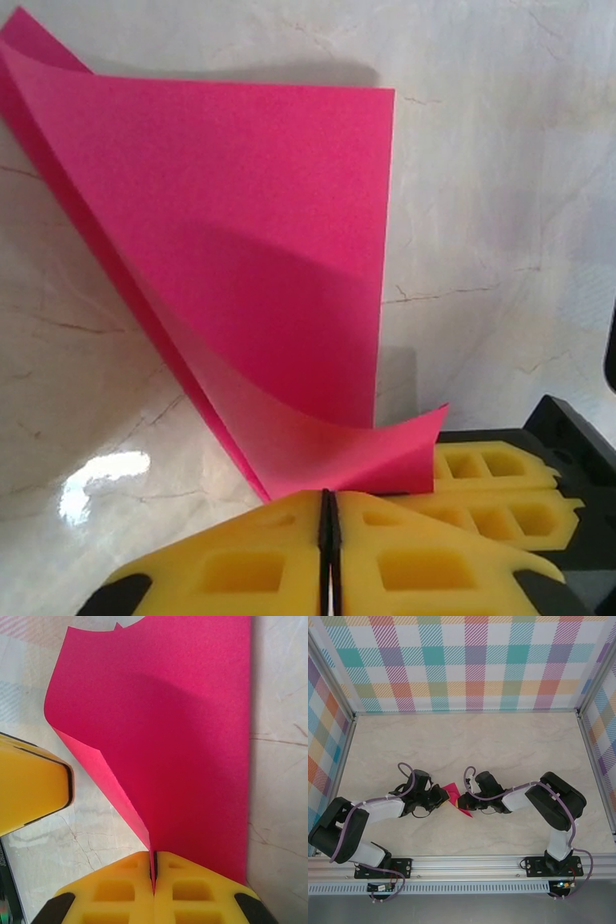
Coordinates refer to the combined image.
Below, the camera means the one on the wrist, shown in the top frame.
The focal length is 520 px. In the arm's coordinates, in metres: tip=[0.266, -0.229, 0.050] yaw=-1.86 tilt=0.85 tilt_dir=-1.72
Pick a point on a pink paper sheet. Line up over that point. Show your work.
Pink paper sheet: pixel (240, 226)
Going straight down, the gripper lands at: (216, 449)
Gap right in the picture ≈ 0.007 m
Gap up in the picture ≈ 0.048 m
Picture right, in the arm's axes = (cos(yaw), sin(yaw)) = (cos(-1.86), sin(-1.86)) = (-0.285, -0.958)
Picture up, in the arm's axes = (-sin(yaw), cos(yaw)) = (0.958, -0.285)
Move = gap right × picture right + gap up × picture up = 0.007 × (-0.285, -0.958) + 0.048 × (0.958, -0.285) = (0.044, -0.020) m
Goal = tip + move = (0.266, -0.229) + (0.044, -0.020) = (0.310, -0.249) m
Length of the move = √(0.044² + (-0.020)²) = 0.048 m
Already lined up (within 0.02 m)? 0.048 ≥ 0.02, so no
